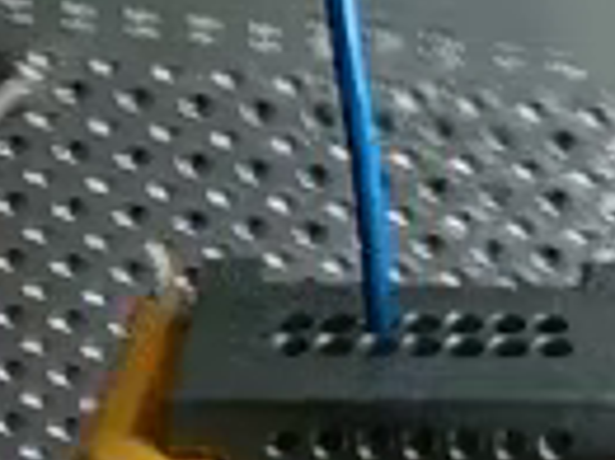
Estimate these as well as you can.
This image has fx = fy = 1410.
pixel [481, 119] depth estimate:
454 mm
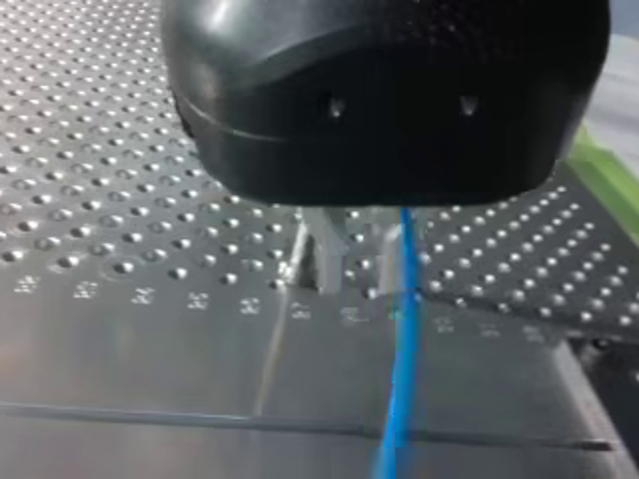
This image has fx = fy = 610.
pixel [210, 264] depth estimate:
248 mm
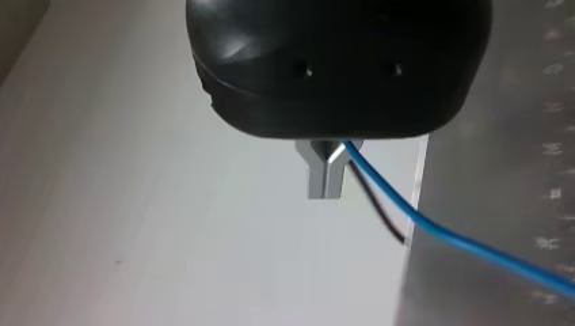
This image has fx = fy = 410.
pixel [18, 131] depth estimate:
1600 mm
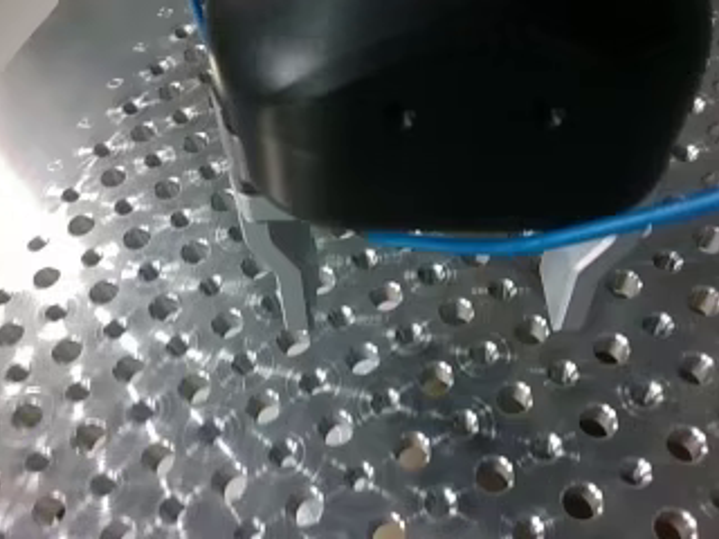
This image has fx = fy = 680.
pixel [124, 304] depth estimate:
200 mm
